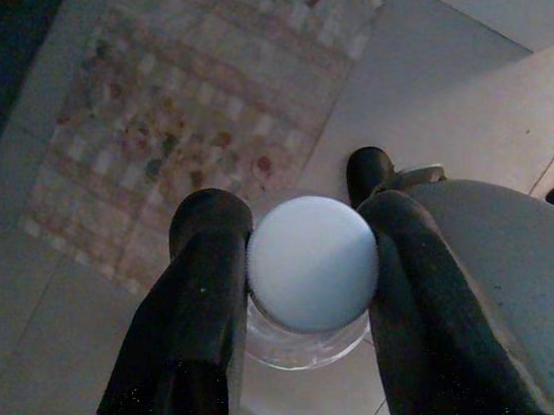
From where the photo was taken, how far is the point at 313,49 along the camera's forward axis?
606 mm

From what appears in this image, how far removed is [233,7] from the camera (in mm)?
610

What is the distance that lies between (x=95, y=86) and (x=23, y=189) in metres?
0.217

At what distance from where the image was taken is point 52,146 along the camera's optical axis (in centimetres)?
67.6

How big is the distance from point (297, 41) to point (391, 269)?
23.29 inches

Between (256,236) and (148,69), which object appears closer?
(256,236)

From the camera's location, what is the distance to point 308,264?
0.266ft

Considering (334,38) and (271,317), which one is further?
(334,38)

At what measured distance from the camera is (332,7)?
59.4cm

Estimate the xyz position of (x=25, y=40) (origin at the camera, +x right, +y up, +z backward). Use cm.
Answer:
(-38.5, 25.7, -62.2)

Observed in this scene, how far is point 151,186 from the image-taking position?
2.188 feet

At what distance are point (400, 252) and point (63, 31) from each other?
0.732 meters

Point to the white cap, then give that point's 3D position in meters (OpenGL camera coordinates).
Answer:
(313,263), at (0.007, -0.011, -0.081)

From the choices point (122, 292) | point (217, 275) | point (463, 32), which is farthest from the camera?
point (122, 292)

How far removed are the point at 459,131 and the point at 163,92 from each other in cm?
44.8

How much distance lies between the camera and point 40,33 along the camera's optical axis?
0.636 meters

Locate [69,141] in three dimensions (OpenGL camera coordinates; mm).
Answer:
(-339, 108, -671)

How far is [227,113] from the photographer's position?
2.079 ft
